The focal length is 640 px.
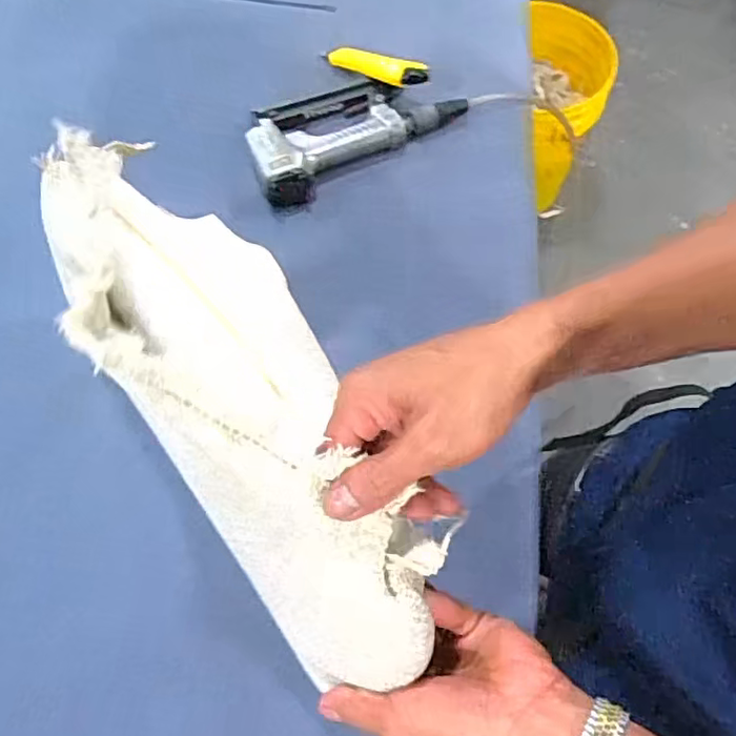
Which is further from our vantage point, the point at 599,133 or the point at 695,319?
the point at 599,133

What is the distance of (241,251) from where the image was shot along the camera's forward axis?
517 millimetres

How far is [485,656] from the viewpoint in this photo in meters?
0.343

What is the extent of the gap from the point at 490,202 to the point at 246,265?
1.176 feet

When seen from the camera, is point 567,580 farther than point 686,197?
No

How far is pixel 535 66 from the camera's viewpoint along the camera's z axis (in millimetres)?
1485

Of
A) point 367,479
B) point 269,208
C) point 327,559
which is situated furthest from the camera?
point 269,208

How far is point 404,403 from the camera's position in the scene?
29.5 cm

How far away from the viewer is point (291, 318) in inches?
18.98

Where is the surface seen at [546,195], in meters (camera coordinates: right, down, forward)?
(0.439, -0.426, 1.585)

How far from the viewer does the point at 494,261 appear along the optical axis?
74.2 cm

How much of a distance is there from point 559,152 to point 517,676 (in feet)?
4.040

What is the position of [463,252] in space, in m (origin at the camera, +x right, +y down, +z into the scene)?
(0.109, -0.132, 0.738)

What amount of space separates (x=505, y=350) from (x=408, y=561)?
11.4 cm

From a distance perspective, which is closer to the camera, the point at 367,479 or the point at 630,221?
the point at 367,479

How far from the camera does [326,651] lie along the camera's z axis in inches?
14.63

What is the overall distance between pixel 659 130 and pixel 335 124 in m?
1.251

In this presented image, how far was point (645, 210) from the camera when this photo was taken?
5.265 feet

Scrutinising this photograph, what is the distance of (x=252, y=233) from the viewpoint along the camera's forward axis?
0.680 meters

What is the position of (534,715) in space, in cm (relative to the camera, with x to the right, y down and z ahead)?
(7.9, 16.5, 30.5)

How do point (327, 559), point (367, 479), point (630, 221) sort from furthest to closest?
point (630, 221)
point (327, 559)
point (367, 479)

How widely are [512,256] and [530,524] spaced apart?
1.057 ft

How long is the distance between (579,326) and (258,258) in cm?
30.4
